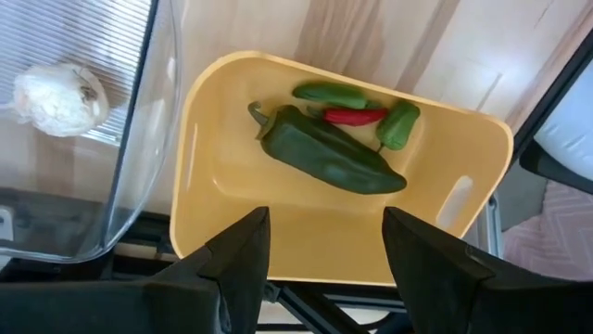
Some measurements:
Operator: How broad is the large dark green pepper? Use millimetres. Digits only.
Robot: 42
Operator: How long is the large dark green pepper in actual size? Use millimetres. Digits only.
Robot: 131
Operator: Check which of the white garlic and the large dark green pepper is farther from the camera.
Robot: large dark green pepper
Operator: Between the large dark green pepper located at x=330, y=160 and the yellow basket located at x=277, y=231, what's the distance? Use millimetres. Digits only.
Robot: 74
